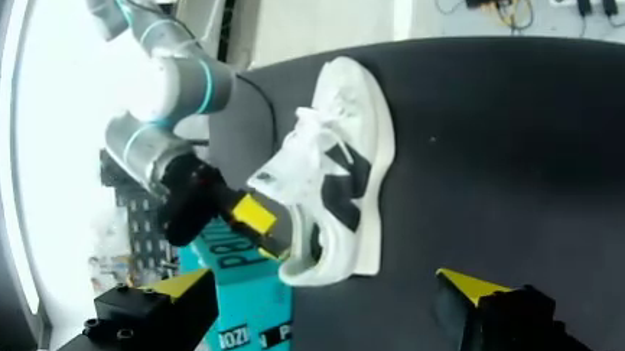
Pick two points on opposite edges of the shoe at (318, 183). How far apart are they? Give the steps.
Physical size ≈ 28.3 cm
Edge pixels: (305, 285), (336, 58)
Size in pixels = √((336 − 305)² + (285 − 58)²) = 229 px
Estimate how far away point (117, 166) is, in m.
2.337
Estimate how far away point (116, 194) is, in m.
2.458
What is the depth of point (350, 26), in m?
1.555
